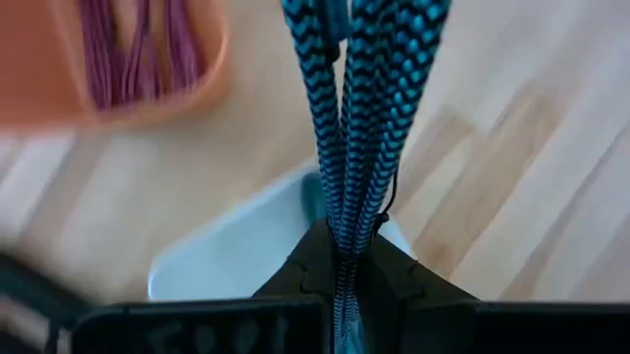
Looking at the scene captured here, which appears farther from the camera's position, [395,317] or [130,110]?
[130,110]

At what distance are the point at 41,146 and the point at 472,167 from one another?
336 millimetres

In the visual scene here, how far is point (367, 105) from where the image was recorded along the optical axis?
63 mm

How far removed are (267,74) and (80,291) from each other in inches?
8.88

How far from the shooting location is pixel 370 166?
0.073 m

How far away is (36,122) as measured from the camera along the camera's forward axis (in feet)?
0.635

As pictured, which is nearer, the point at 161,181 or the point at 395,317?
the point at 395,317

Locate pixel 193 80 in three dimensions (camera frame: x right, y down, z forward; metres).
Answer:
(-0.089, -0.073, 0.227)

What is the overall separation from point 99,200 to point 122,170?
29 mm

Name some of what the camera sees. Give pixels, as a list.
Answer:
- teal braided cable (354, 128)

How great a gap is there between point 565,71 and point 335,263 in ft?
0.923

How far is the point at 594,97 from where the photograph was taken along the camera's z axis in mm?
254

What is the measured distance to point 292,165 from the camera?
0.820 feet

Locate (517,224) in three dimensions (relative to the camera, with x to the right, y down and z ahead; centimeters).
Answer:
(16.3, 3.5, 25.9)

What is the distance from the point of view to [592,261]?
0.263 metres

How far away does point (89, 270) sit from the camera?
0.816ft

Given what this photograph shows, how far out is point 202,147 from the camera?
24.6 centimetres

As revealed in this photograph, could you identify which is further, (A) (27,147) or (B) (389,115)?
(A) (27,147)
